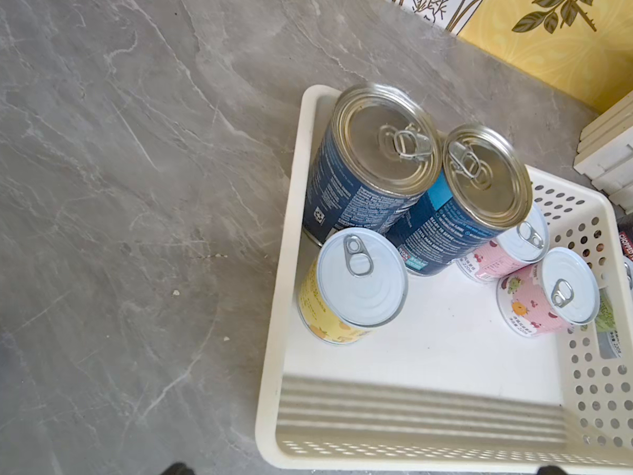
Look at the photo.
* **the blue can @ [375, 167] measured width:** 0.078 m.
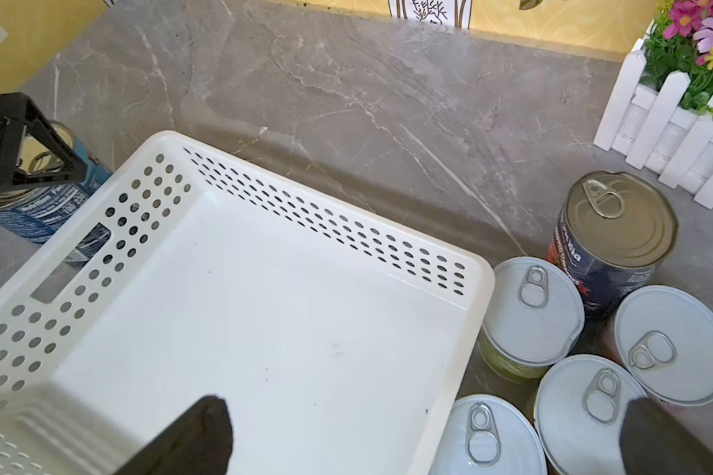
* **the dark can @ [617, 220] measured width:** 0.083 m.
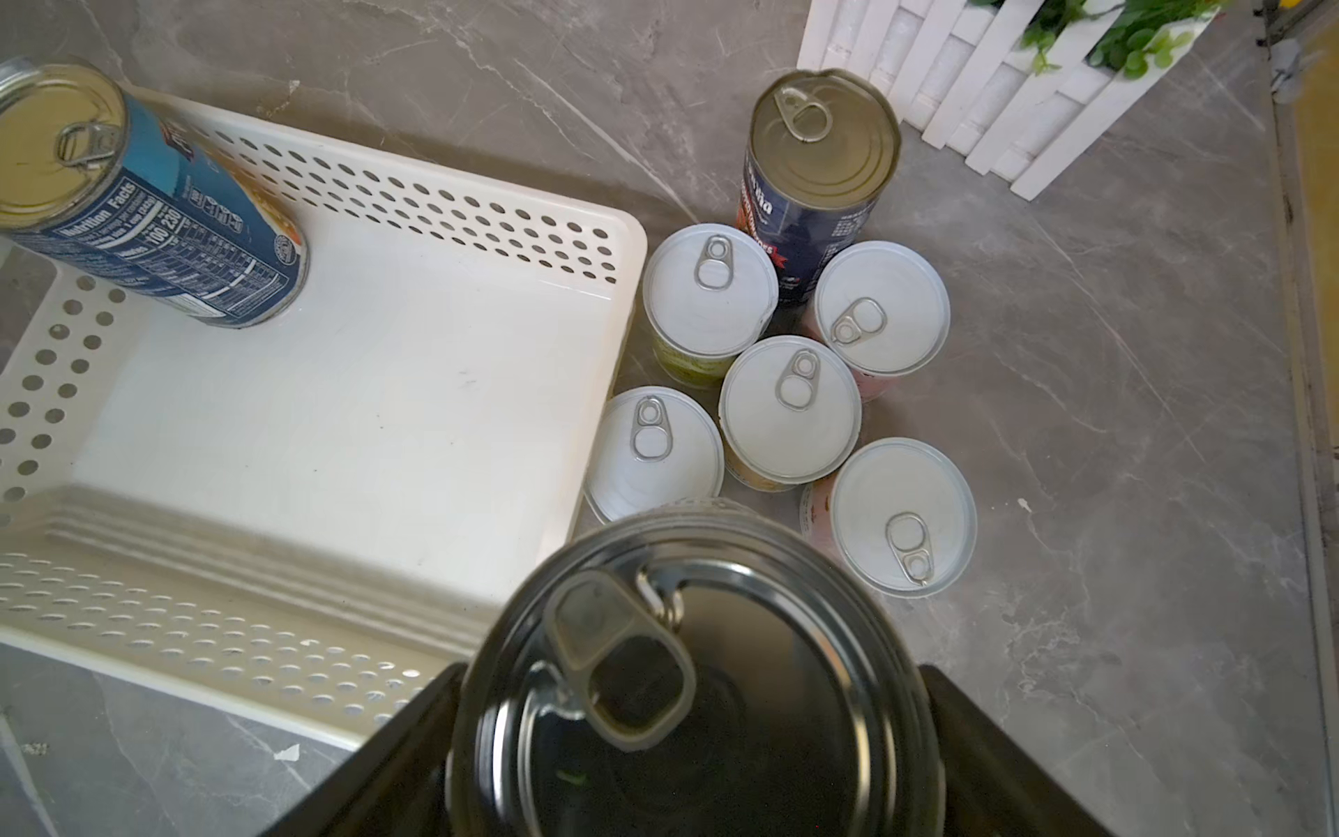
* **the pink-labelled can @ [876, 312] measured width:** 0.074 m.
